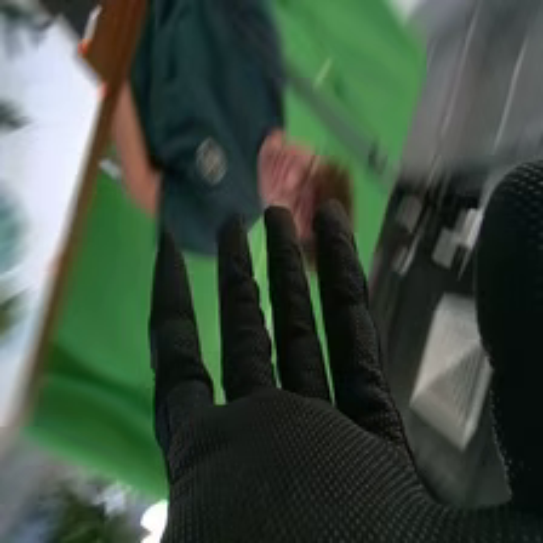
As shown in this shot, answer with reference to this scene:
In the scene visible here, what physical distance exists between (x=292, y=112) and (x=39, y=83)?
1132mm

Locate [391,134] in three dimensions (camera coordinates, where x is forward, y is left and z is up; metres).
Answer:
(1.521, -0.654, 0.424)

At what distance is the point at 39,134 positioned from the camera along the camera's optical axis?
0.319 m

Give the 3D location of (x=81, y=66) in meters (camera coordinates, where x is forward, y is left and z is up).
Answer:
(0.345, 0.245, 0.145)

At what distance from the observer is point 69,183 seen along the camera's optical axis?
1.328 feet

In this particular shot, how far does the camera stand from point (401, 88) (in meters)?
1.504

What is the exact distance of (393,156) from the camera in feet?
5.049

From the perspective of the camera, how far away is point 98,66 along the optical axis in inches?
14.91

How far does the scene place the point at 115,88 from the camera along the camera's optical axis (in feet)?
1.459

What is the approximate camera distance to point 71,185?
412mm

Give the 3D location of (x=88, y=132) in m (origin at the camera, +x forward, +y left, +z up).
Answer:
(0.410, 0.280, 0.117)

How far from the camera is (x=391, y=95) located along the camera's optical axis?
1494 mm

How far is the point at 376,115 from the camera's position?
4.876 ft
